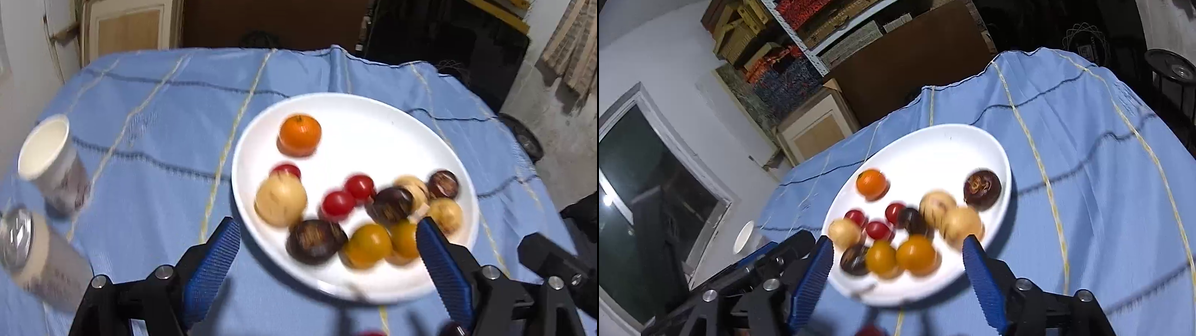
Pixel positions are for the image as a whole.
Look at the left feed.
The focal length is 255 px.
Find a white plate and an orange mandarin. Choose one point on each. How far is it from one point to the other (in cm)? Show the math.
White plate: pixel (372, 116), depth ≈ 33.3 cm
Orange mandarin: pixel (300, 134), depth ≈ 25.6 cm
Gap in the image plane ≈ 9.3 cm
Depth gap = 33.3 − 25.6 = 7.7 cm
Total distance = √(gap in the image plane² + depth gap²) = √(9.3² + 7.7²) = 12.1 cm
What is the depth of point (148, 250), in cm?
16.9
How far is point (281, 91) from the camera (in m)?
0.366
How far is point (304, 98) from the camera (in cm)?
30.5
